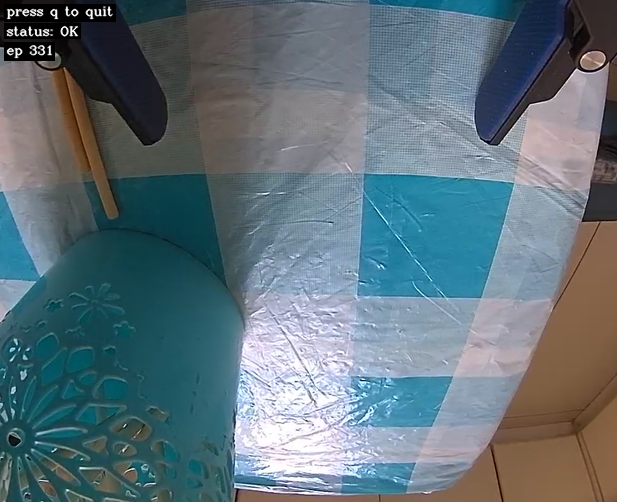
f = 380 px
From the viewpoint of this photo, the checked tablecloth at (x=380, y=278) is 15 cm away.
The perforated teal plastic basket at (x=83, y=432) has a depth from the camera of 8 cm.
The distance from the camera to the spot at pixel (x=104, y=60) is 7 cm.
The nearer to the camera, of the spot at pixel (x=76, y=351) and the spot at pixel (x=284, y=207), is the spot at pixel (x=76, y=351).
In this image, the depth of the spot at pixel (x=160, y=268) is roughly 14 cm.
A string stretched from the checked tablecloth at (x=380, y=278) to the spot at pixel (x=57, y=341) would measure 12 cm.
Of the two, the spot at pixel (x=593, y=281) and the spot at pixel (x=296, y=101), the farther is the spot at pixel (x=593, y=281).
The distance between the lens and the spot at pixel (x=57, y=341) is 9 cm.
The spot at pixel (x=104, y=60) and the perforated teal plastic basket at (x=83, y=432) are 9 cm apart.
